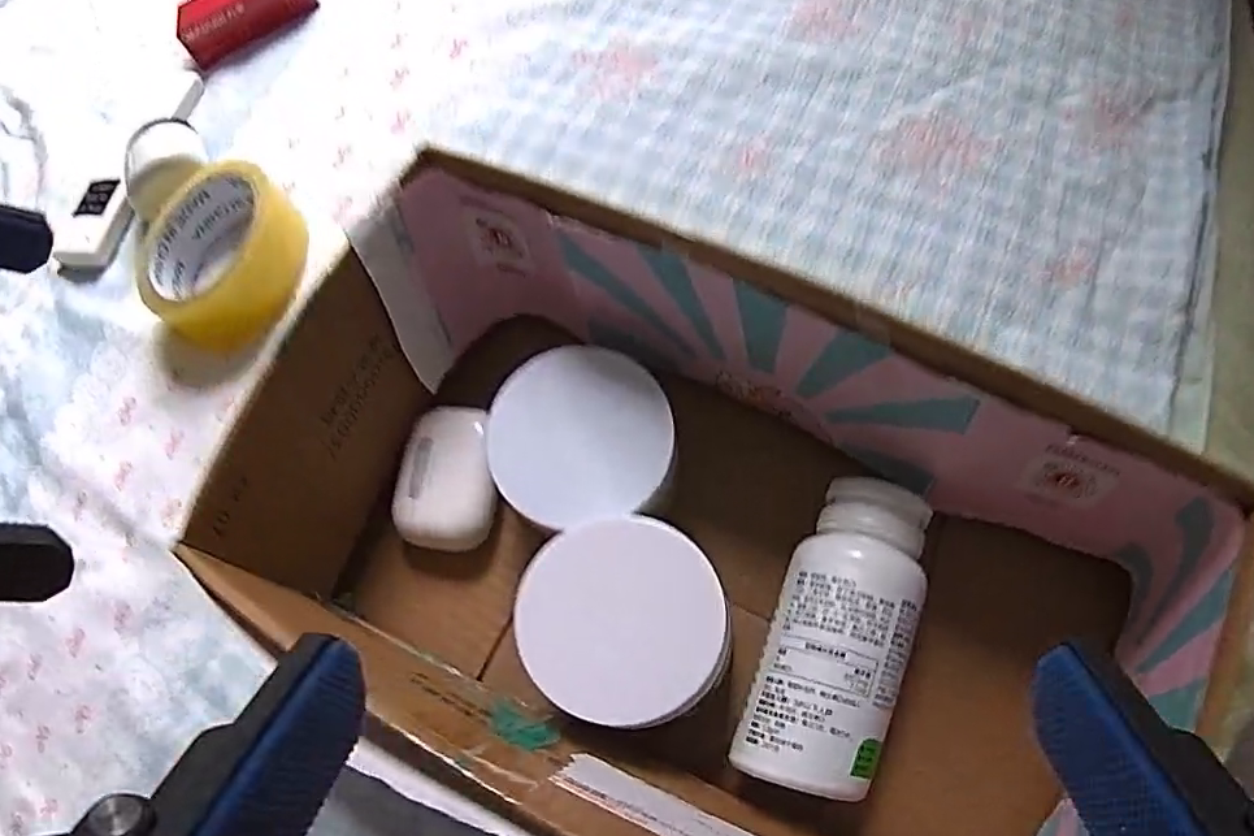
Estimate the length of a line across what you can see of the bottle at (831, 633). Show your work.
Actual size ≈ 4.6 cm
Edge pixels: (774, 615), (907, 657)
Apparent size = √((907 − 774)² + (657 − 615)²) = 139 px
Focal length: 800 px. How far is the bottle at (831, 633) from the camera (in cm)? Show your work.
Distance = focal length × actual size / apparent size = 800 × 4.6 / 139 = 26.5 cm
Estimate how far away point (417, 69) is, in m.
0.425
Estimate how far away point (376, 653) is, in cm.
24.7
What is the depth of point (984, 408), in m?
0.230
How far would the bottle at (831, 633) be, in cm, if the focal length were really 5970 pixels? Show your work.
Distance = focal length × actual size / apparent size = 5970 × 4.6 / 139 = 197.6 cm
